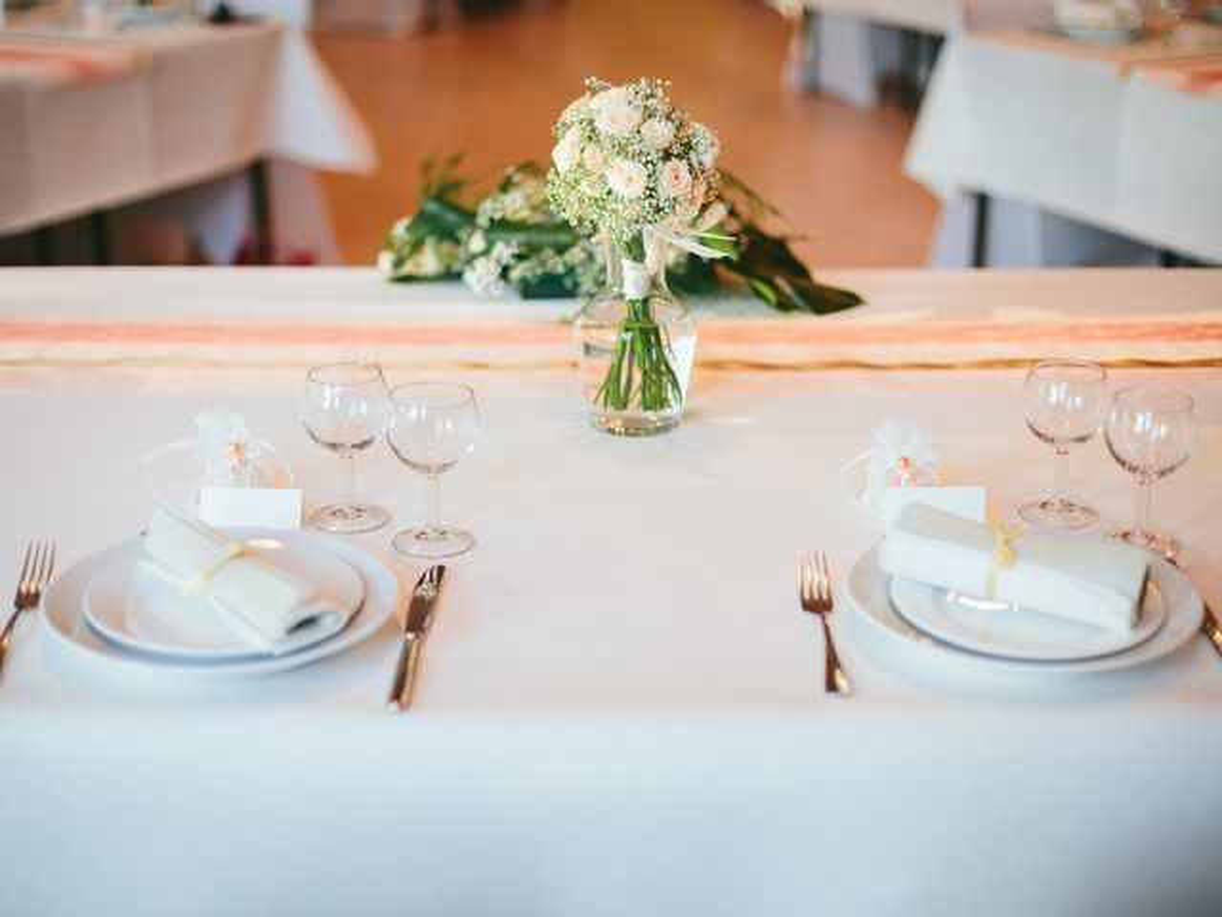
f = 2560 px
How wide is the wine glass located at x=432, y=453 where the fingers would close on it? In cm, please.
6 centimetres
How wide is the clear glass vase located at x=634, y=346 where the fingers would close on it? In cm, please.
11 centimetres
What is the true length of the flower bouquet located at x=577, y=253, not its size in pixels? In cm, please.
52 centimetres
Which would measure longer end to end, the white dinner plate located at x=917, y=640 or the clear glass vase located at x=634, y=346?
the white dinner plate
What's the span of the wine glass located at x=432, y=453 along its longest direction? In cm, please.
14 centimetres
